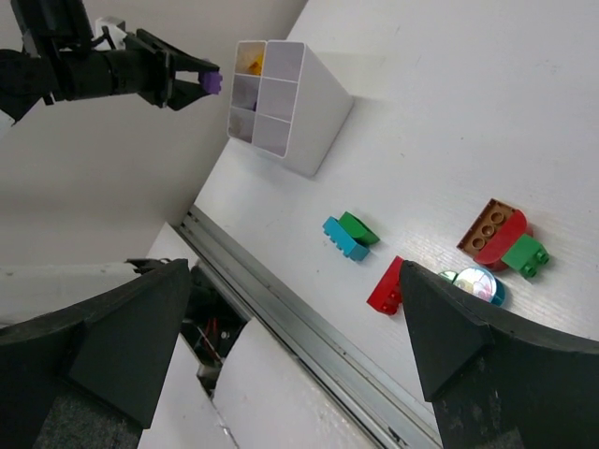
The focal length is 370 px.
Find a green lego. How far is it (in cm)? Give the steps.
Position in the image: (527, 254)
Edges: (516, 269), (539, 242)
Size in pixels = √((539 - 516)² + (269 - 242)²) = 35 px
Actual size ≈ 3.1 cm
Distance from the camera = focal length · actual size / size in pixels = 370 · 3.1 / 35 = 32.8 cm
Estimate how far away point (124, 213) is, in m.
0.776
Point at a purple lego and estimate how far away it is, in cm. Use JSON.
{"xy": [211, 79], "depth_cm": 55.0}
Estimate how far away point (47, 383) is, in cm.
7.0
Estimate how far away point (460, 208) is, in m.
0.410
